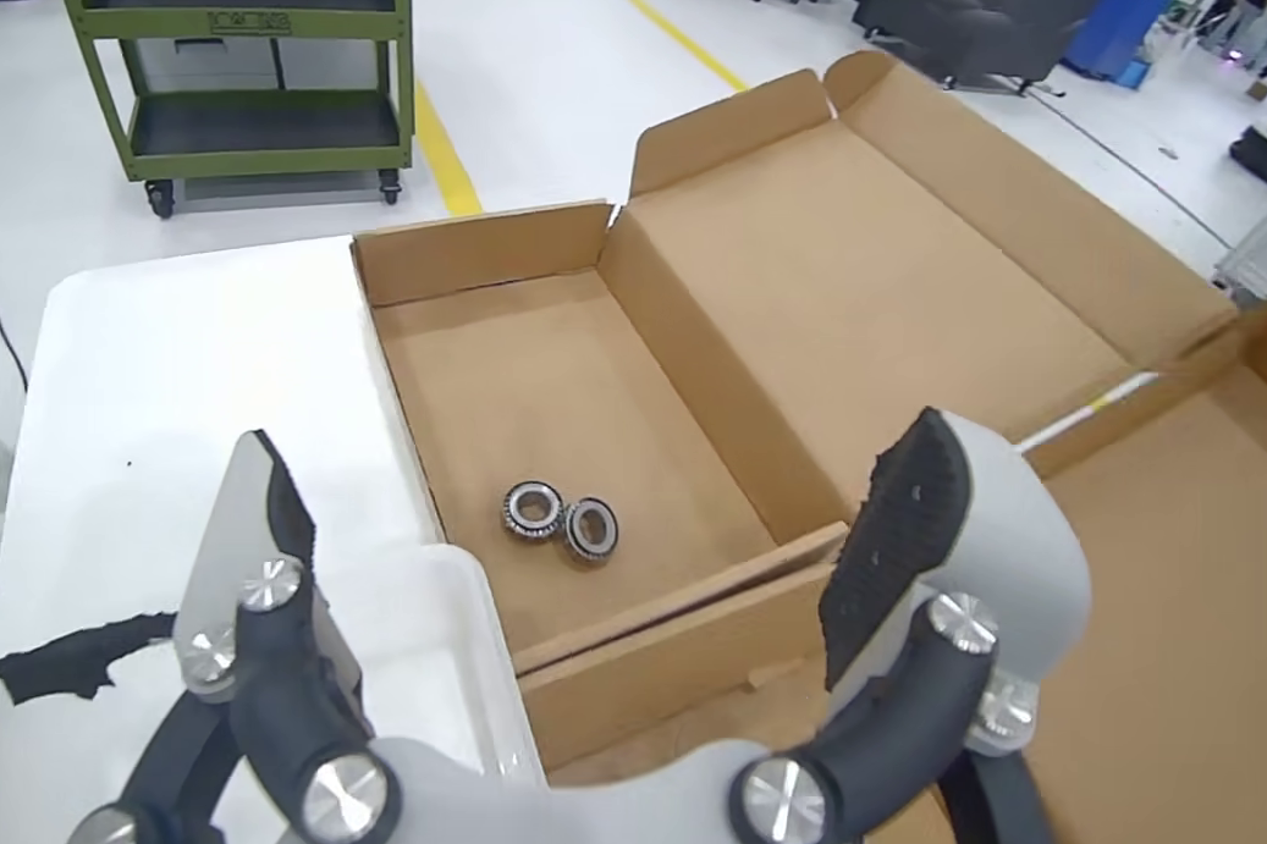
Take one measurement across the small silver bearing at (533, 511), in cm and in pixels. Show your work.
True size ≈ 3.6 cm
Opposite edges: (533, 480), (533, 540)
Size in the image = 540 - 480 = 60 px
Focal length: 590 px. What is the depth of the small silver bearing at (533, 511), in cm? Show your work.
Depth = focal length * true size / size in the image = 590 * 3.6 / 60 = 35.4 cm
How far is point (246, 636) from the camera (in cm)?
7.7
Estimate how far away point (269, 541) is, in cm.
9.0
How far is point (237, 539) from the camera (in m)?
0.091
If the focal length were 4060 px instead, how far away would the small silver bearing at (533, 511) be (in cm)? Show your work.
Depth = focal length * true size / size in the image = 4060 * 3.6 / 60 = 243.6 cm
